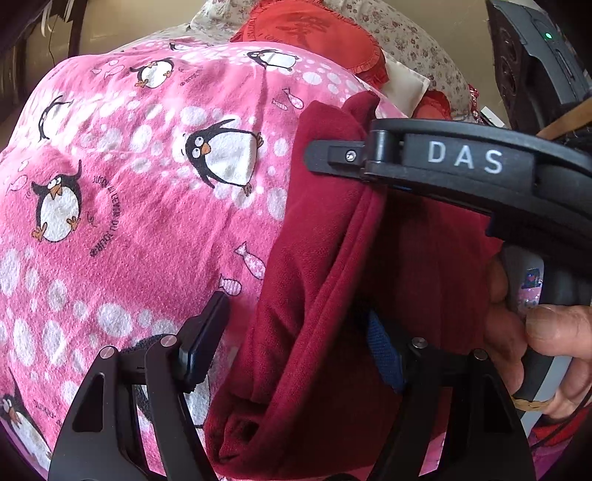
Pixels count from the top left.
* **the pink penguin blanket at (130, 204) z distance from camera:** 4.1 in
* **the point at (124, 171) z-depth:** 4.2 in
* **the point at (293, 292) depth from viewpoint:** 3.7 in
